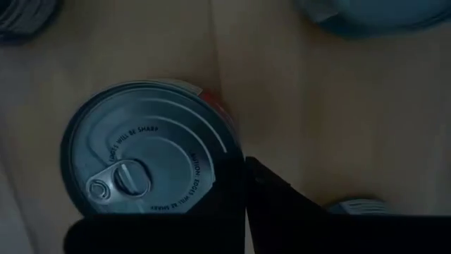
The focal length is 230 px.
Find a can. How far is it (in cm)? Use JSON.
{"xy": [149, 142], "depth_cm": 10.1}
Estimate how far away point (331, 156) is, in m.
0.14
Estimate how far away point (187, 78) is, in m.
0.12
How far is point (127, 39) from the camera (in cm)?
11.8
